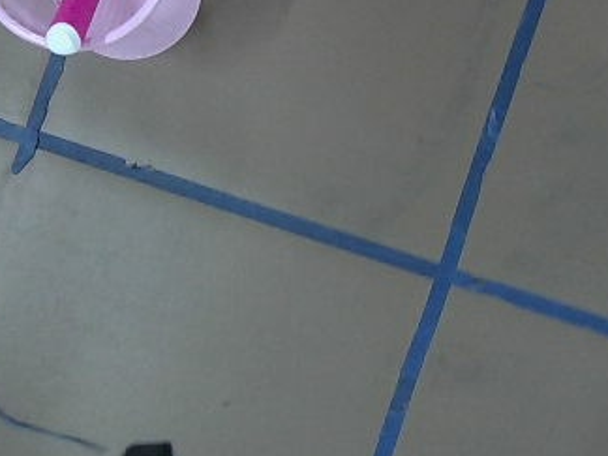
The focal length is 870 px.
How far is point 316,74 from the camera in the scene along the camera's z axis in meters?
0.488

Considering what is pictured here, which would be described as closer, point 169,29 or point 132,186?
point 169,29

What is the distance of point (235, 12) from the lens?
1.599 ft

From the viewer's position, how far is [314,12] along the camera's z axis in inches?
19.07

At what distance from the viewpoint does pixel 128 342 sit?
51.3cm

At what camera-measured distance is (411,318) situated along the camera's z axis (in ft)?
1.641

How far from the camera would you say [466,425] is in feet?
1.657

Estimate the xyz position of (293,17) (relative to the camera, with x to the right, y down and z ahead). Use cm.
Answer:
(-0.6, -11.8, 48.5)

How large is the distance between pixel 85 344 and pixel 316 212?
151 millimetres

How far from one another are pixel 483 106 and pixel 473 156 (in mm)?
29

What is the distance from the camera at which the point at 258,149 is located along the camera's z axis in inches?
19.50

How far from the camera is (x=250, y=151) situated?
49.6 cm

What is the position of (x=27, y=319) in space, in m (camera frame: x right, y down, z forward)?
(-0.156, 0.051, 0.515)

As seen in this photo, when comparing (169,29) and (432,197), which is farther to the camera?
(432,197)

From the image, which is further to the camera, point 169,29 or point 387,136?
point 387,136

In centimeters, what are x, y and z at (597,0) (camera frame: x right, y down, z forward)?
(16.5, -12.7, 47.3)

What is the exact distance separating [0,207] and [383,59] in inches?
9.14

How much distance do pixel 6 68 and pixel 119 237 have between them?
4.50 inches

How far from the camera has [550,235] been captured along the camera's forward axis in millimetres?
490

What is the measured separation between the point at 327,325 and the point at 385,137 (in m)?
0.112

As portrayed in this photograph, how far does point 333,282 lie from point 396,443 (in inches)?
3.90
